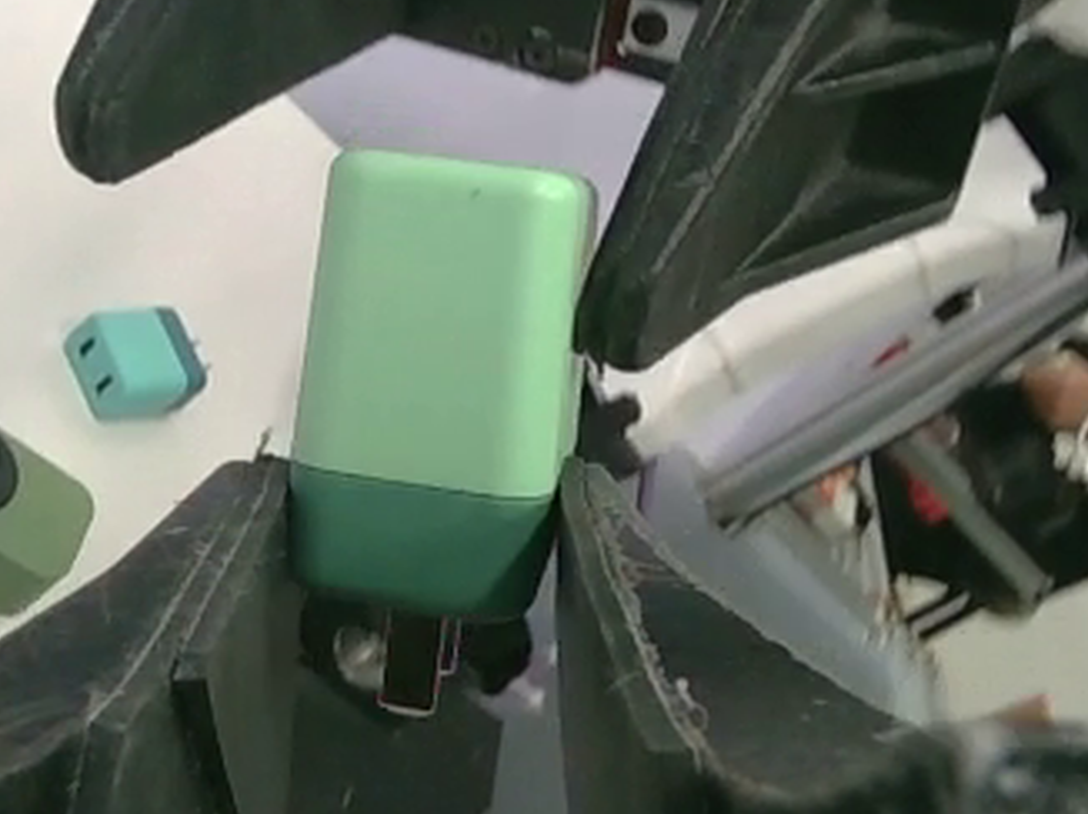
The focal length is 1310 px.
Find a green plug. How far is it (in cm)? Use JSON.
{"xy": [442, 325], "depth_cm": 12.5}
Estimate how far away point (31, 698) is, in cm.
7.8
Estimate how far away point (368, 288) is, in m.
0.126
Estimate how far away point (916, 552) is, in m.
1.564
